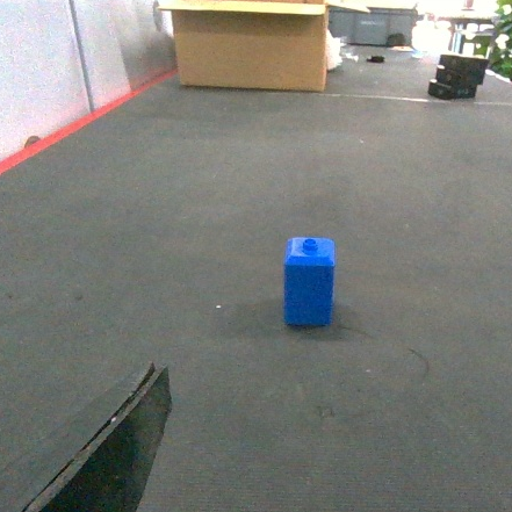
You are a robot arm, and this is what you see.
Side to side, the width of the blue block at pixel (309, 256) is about 1.7 in.
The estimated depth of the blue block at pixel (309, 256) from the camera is 16.6 in.
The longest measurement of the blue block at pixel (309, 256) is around 3.2 in.
